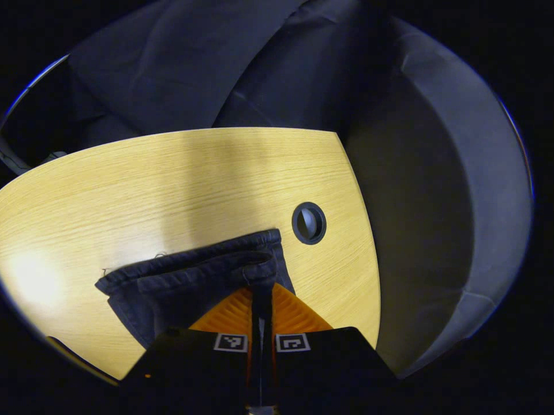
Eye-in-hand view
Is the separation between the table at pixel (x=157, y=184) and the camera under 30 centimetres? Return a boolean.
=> true
